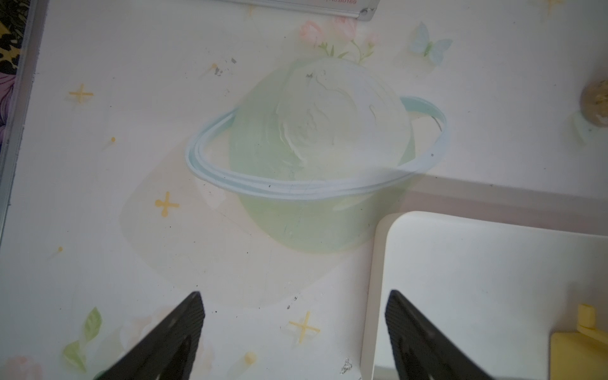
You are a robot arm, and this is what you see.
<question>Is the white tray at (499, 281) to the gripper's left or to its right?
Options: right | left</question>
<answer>right</answer>
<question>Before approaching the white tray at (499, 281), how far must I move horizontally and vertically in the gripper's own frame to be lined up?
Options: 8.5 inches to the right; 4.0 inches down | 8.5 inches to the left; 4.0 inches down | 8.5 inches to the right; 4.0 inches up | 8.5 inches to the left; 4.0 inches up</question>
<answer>8.5 inches to the right; 4.0 inches down</answer>
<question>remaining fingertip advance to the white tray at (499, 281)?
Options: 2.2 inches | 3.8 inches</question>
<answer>3.8 inches</answer>
